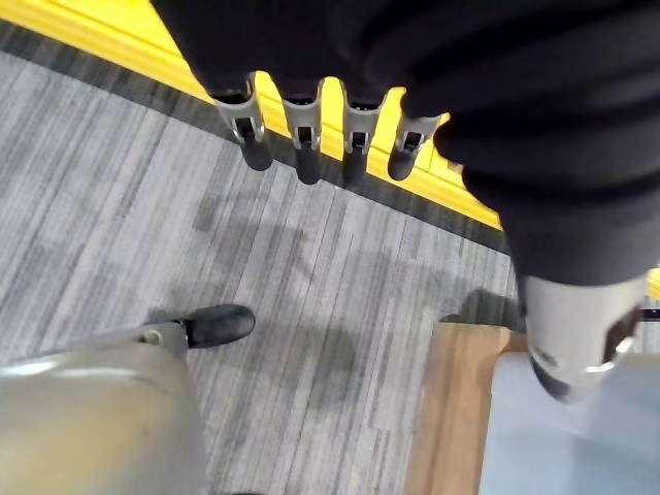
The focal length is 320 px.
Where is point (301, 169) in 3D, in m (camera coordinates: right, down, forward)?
(-0.020, -0.055, 0.182)

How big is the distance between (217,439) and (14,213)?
17.84 inches

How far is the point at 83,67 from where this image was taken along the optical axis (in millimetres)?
513

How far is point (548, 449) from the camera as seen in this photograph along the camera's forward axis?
417mm

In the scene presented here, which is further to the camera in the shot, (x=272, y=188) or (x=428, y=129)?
(x=272, y=188)

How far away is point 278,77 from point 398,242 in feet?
1.950

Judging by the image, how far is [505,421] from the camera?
1.588 ft

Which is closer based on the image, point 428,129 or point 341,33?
point 341,33

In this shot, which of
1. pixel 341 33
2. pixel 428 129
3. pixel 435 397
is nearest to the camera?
pixel 341 33

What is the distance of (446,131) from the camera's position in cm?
6.9

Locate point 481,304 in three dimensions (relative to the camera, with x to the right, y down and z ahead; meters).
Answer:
(0.319, 0.086, 0.709)

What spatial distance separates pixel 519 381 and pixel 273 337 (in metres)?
0.396

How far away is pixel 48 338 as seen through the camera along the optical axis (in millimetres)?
458

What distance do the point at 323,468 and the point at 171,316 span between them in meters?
0.370

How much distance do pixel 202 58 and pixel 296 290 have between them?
0.520 metres

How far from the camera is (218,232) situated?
1.810 feet

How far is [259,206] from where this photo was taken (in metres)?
0.578

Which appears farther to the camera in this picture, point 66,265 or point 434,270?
point 434,270

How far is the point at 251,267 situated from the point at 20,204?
1.109ft

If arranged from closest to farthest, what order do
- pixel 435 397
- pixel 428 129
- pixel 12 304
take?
1. pixel 428 129
2. pixel 12 304
3. pixel 435 397

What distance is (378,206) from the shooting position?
2.156 ft

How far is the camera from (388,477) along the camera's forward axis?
0.590m

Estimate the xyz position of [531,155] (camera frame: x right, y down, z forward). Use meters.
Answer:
(0.032, -0.018, 0.053)
